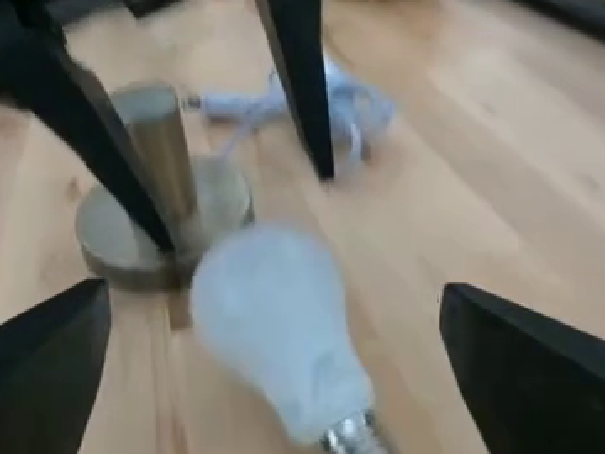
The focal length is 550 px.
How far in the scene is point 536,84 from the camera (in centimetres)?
42.7

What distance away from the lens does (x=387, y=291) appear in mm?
280

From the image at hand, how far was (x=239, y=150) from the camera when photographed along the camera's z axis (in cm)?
38.2

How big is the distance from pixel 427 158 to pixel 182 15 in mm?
358

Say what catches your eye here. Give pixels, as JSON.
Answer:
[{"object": "bulb", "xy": [274, 320]}]

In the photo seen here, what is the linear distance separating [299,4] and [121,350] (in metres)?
0.171

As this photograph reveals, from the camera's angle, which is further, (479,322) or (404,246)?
(404,246)

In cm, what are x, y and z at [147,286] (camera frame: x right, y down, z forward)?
(-7.8, 3.0, 26.2)

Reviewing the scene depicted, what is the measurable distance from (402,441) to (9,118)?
1.297ft

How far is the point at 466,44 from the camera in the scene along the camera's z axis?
48.9 centimetres

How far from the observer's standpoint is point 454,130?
0.389 meters

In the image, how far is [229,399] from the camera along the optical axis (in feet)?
0.745

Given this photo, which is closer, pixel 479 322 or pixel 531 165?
pixel 479 322

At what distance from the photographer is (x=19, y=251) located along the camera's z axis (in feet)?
0.963

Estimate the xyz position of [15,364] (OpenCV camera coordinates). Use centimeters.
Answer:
(-3.6, 1.7, 6.3)

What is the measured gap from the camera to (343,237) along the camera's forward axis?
1.030 feet

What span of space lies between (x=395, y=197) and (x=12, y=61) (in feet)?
0.784

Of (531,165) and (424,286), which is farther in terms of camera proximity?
(531,165)
